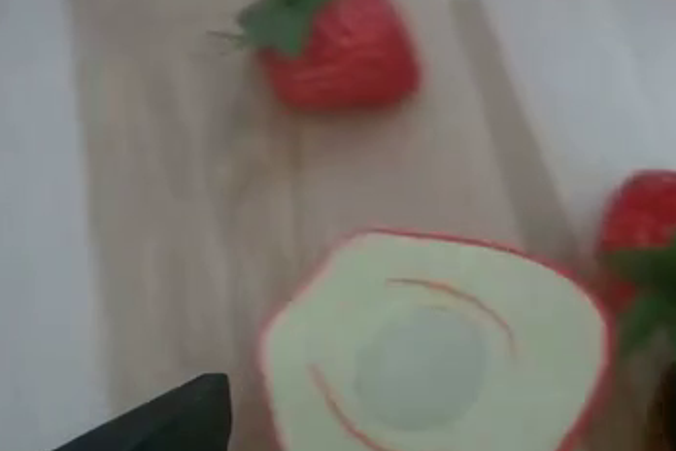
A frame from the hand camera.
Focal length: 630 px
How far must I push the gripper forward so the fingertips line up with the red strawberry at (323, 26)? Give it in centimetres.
3 centimetres.
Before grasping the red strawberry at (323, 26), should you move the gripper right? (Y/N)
N.
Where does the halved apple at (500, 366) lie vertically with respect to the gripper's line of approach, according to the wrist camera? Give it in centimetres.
1 centimetre up.
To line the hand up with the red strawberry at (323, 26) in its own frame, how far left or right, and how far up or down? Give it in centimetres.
Shift 2 centimetres to the left and 6 centimetres up.
